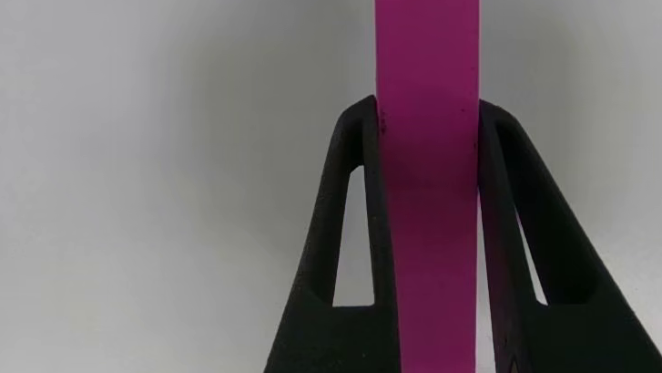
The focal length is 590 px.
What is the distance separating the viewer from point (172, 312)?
172mm

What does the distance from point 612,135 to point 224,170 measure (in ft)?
0.344

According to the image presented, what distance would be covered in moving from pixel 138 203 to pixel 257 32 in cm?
5.7

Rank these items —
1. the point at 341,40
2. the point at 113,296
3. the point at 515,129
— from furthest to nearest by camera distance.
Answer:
the point at 113,296
the point at 341,40
the point at 515,129

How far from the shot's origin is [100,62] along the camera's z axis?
0.158 meters

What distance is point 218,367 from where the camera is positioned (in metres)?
0.175

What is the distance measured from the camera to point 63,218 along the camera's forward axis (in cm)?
16.9

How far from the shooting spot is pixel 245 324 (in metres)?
0.171

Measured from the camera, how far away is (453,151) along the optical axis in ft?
0.378

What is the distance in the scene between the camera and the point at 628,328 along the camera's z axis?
0.074 m

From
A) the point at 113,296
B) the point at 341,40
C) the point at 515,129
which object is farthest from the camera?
the point at 113,296

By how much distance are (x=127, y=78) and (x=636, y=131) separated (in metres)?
0.137

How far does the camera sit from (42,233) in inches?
6.69

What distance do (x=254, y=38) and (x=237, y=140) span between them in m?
0.027

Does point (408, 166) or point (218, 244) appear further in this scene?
point (218, 244)

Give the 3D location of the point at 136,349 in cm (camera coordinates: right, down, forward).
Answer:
(-5.5, 4.6, 17.5)

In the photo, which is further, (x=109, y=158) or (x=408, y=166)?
(x=109, y=158)

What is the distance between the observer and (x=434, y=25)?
0.353 feet

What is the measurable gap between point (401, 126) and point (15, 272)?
0.122 metres

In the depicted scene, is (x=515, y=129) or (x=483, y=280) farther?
(x=483, y=280)

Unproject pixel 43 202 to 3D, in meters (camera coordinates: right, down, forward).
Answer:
(-0.078, 0.004, 0.168)

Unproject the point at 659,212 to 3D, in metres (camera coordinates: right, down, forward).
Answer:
(0.090, 0.007, 0.154)

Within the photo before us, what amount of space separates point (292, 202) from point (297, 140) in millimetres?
17
